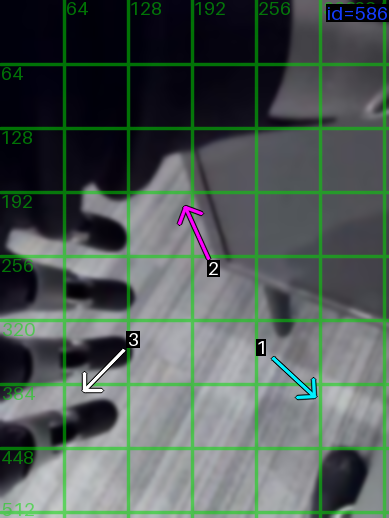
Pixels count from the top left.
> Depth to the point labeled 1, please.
That's 23.5 inches.
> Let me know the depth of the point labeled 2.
31.9 inches.
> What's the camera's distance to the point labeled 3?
Roughly 25.3 inches.
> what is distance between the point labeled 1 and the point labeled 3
I get 14.6 inches.
